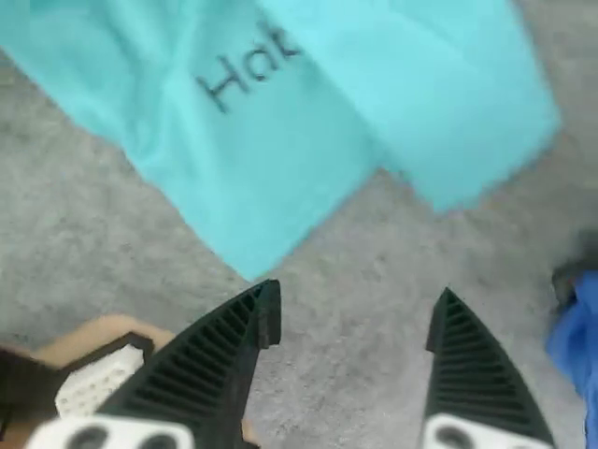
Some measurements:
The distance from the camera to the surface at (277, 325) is 5.1 in.
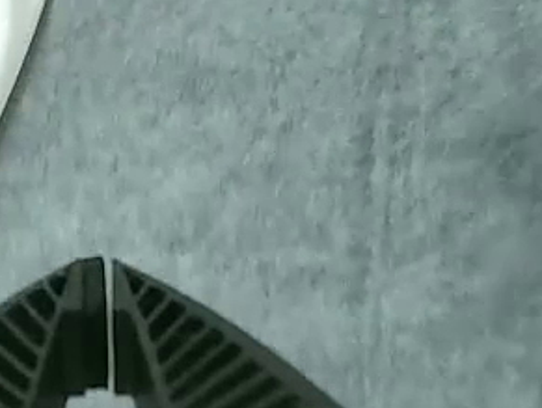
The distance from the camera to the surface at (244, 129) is 11.6 in.
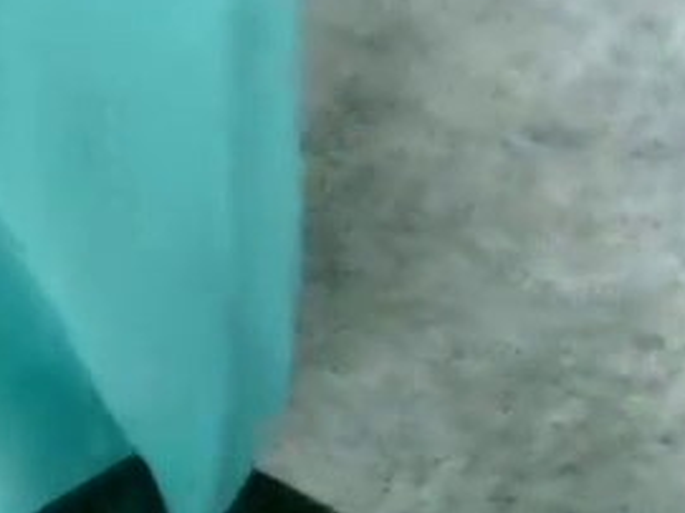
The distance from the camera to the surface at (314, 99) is 4.8 in.
